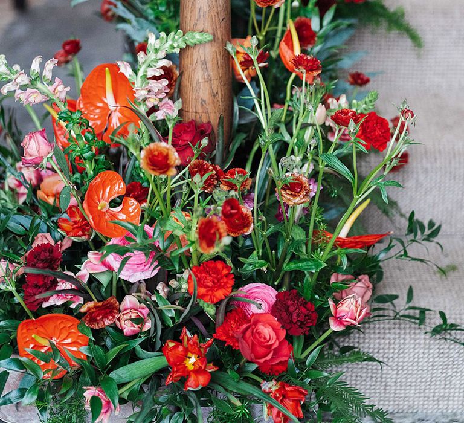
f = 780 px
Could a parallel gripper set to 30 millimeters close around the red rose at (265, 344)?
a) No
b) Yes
a
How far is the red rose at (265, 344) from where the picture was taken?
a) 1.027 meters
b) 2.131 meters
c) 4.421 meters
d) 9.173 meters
a
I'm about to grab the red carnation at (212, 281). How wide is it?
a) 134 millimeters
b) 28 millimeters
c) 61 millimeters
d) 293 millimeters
c
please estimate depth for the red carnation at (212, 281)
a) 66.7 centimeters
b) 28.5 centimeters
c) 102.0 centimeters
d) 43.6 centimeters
c
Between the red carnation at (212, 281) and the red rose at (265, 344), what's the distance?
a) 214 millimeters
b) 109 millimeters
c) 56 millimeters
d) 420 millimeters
b
